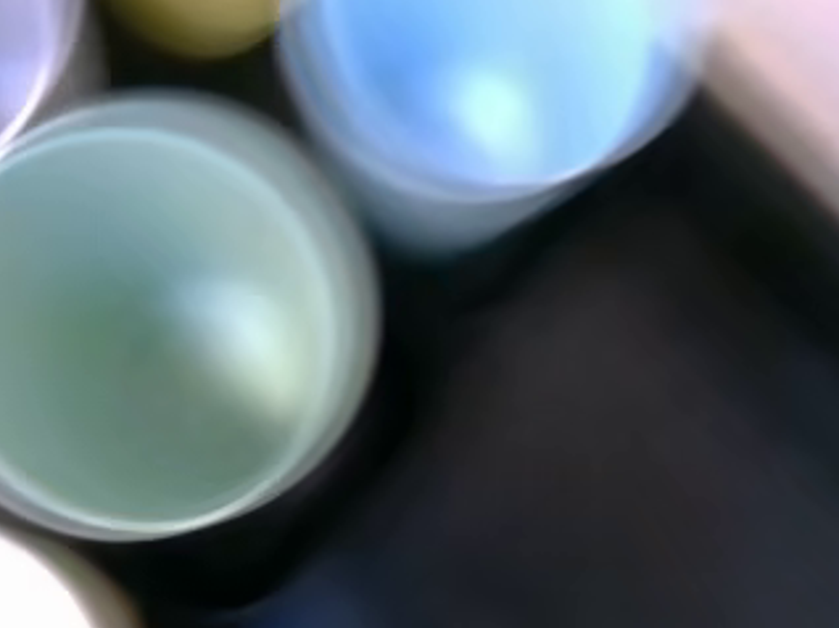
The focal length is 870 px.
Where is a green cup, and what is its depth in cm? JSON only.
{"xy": [135, 233], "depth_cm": 16.7}
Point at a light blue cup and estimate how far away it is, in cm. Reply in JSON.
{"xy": [486, 72], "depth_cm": 16.7}
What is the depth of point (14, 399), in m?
0.149
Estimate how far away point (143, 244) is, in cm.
17.3
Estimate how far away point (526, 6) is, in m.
0.164
